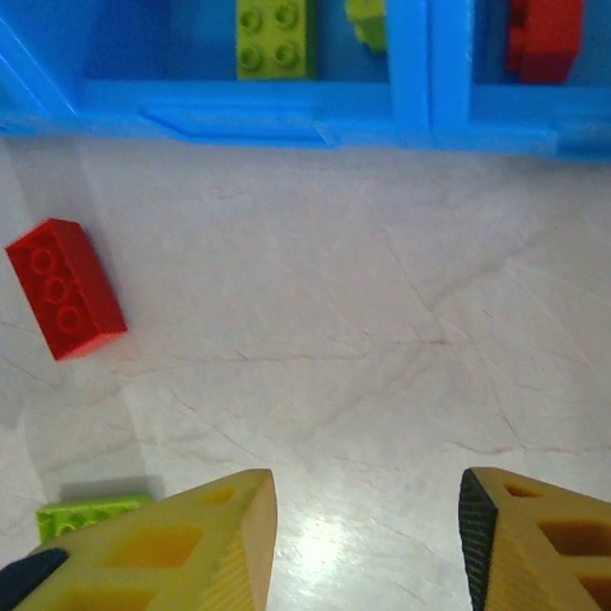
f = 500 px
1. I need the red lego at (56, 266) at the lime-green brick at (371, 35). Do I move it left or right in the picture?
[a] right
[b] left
a
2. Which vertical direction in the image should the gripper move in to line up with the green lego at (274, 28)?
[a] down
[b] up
b
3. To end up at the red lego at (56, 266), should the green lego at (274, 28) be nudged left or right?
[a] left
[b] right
a
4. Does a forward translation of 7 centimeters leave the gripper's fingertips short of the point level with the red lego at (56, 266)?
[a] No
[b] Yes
b
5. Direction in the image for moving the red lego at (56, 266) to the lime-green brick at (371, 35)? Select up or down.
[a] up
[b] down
a
